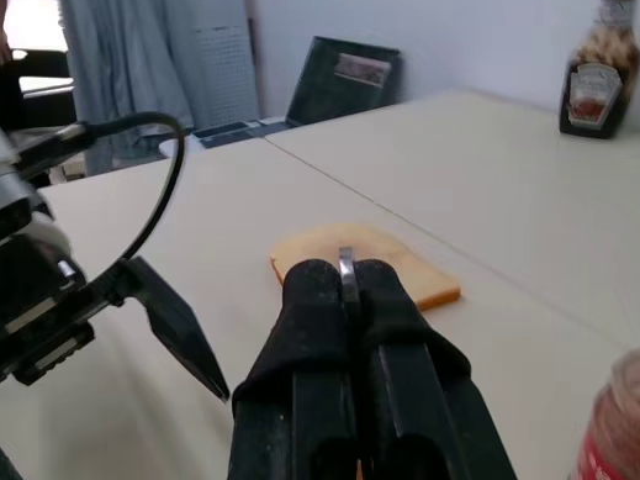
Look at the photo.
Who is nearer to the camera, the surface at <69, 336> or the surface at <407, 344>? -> The surface at <407, 344>
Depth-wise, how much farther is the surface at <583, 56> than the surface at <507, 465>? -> 549 mm
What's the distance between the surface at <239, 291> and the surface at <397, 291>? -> 310 mm
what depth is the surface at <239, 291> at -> 381 mm
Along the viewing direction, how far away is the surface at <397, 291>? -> 82 mm
